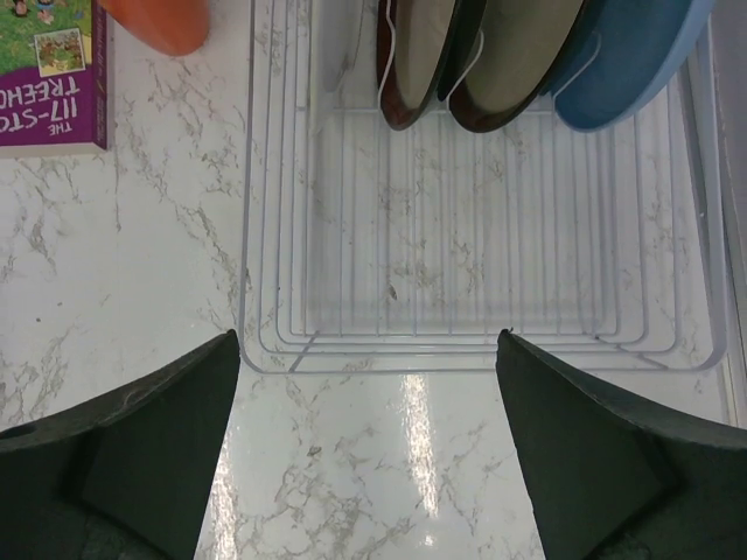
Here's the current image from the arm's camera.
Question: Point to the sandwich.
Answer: Not in this picture

